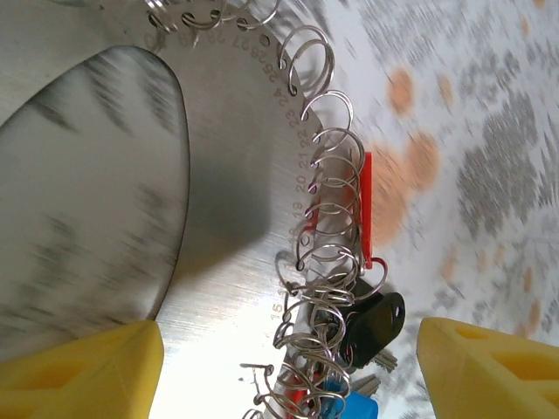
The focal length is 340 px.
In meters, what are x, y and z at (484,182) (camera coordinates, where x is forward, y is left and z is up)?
(0.230, -0.138, 0.019)

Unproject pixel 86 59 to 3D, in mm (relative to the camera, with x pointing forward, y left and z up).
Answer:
(87, 51, 39)

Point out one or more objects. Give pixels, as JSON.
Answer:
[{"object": "keyring", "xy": [327, 216]}]

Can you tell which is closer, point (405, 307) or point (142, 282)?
point (142, 282)

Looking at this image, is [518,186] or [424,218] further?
[518,186]

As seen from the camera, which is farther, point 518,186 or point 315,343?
point 518,186

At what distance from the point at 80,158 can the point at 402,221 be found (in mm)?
143

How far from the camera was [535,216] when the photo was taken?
0.29 metres

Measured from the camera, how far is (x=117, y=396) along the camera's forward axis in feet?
0.24

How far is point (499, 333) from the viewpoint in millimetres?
78

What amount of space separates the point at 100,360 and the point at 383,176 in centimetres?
13.5

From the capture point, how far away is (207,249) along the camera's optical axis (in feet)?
0.35

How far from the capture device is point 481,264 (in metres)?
0.23

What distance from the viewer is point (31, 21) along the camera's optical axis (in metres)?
0.08

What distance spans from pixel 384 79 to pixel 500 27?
153 mm

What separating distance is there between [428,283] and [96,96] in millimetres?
179

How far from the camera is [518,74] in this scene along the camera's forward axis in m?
0.27

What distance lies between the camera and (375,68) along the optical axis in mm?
158
